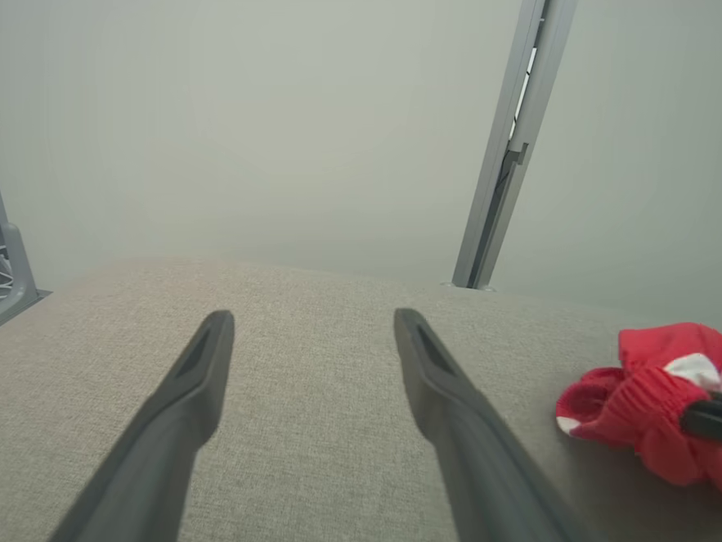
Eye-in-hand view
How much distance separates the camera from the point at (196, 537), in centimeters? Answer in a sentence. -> The depth of the point at (196, 537) is 18.0 cm.
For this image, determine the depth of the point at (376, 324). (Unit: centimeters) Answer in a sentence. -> The estimated depth of the point at (376, 324) from the camera is 36.6 cm.
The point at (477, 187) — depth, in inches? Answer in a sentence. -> The camera sees the point at (477, 187) at a depth of 27.7 in.
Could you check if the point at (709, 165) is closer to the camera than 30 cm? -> Nope
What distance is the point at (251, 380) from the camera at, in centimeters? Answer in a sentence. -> The z-distance from the camera to the point at (251, 380) is 27.8 cm.
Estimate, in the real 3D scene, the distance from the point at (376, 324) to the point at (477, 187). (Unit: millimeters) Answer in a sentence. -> The 3D distance between the point at (376, 324) and the point at (477, 187) comes to 427 mm.
